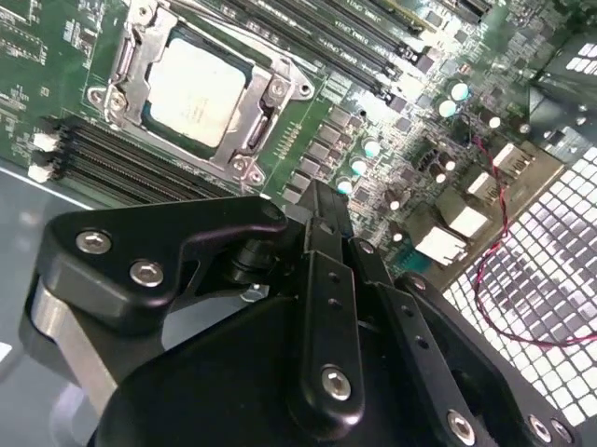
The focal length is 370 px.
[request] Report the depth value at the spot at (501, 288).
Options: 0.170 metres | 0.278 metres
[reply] 0.170 metres
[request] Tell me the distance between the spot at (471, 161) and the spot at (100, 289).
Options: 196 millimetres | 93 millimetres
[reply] 196 millimetres
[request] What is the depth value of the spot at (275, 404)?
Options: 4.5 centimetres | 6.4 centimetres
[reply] 6.4 centimetres
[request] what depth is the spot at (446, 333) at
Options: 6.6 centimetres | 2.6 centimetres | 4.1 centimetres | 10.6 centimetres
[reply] 10.6 centimetres
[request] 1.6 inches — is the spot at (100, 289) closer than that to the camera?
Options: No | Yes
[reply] No
